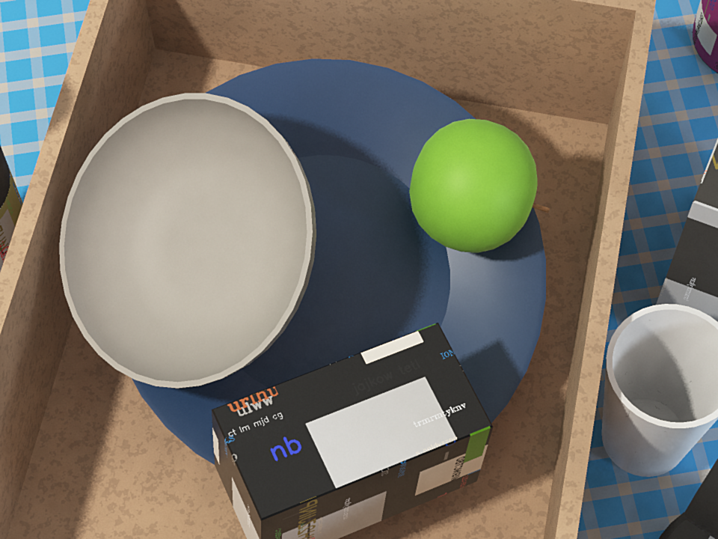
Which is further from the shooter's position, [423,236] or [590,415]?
[423,236]

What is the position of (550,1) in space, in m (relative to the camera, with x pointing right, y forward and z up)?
(0.104, 0.907, 0.146)

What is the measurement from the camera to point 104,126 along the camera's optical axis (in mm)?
942

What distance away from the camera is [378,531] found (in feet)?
2.925

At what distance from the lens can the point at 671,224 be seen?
97.7 centimetres

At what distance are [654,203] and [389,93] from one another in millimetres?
185

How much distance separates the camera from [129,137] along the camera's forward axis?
85.9 centimetres

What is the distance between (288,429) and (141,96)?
0.300 metres

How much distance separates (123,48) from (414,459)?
0.314 m

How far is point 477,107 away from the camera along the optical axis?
1.010 metres

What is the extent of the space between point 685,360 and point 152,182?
294 mm

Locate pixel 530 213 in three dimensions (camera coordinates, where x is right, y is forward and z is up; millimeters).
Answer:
(92, 898, 30)

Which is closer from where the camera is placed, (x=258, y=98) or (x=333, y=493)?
(x=333, y=493)

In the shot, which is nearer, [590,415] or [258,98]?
[590,415]

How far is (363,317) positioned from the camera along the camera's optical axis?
89.6 cm

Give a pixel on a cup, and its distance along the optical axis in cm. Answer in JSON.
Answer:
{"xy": [661, 385], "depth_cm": 90.8}

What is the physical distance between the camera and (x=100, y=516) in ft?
2.940

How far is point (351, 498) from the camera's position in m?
0.803

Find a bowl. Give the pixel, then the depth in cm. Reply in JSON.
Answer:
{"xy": [187, 240], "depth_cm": 86.6}
